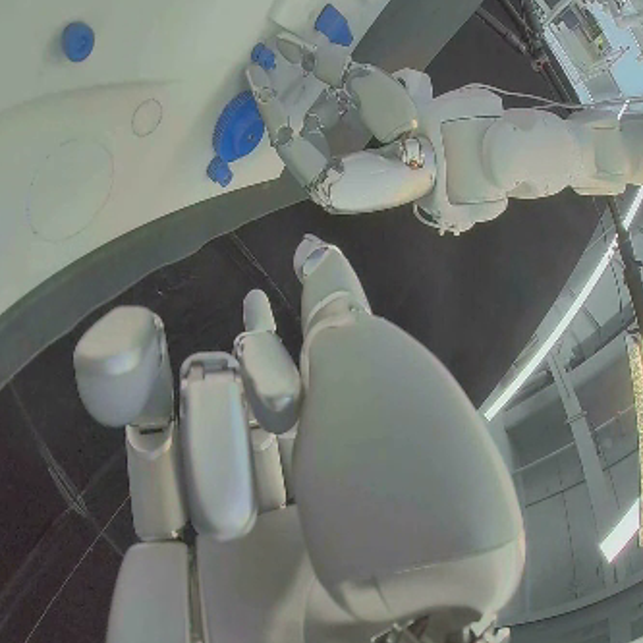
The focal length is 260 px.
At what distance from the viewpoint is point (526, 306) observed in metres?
0.923

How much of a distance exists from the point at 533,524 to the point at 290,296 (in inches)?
109.44

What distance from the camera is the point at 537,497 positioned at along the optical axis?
5.963ft

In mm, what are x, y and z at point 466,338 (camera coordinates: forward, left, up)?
(1027, -625, -53)

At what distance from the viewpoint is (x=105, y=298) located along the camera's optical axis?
0.703 ft

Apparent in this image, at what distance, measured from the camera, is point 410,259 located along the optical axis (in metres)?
0.959

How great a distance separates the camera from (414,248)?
93.9 cm

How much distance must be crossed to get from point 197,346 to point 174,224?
1.765 feet

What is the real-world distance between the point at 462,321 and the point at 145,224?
1100 mm

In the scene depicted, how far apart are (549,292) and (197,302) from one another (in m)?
1.371

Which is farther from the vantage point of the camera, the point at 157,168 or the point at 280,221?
the point at 280,221

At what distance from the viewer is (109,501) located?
454 mm

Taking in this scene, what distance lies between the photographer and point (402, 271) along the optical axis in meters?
0.976

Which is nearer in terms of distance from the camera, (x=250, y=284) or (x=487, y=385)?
(x=250, y=284)

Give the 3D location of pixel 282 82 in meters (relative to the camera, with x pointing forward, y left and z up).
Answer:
(0.228, 0.041, 0.197)

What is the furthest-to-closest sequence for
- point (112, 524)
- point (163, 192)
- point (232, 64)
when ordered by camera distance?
1. point (112, 524)
2. point (163, 192)
3. point (232, 64)

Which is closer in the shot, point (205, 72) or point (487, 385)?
point (205, 72)

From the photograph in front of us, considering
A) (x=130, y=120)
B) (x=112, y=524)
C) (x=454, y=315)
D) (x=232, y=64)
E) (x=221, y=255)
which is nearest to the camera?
(x=130, y=120)

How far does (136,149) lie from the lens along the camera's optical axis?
0.147 metres

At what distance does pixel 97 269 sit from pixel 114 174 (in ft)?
0.262

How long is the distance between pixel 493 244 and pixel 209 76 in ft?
3.411

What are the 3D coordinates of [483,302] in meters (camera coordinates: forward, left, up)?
(0.962, -0.670, 0.074)

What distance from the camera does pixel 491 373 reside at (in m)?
1.061
